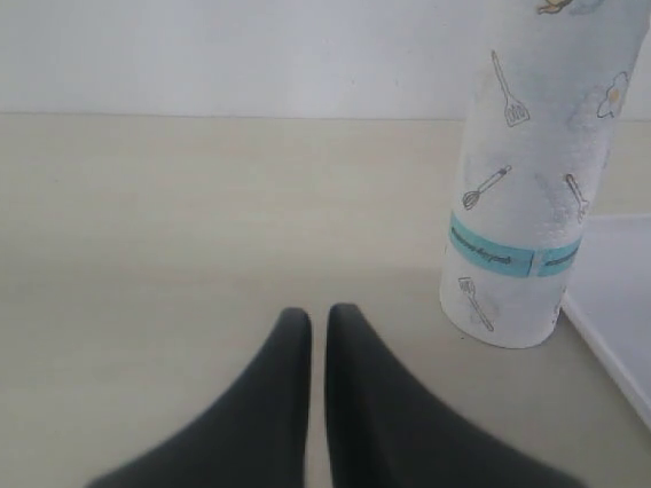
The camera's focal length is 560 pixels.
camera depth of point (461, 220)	348 mm
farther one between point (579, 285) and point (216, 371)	Point (579, 285)
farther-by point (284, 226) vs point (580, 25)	209 mm
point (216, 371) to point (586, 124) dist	244 mm
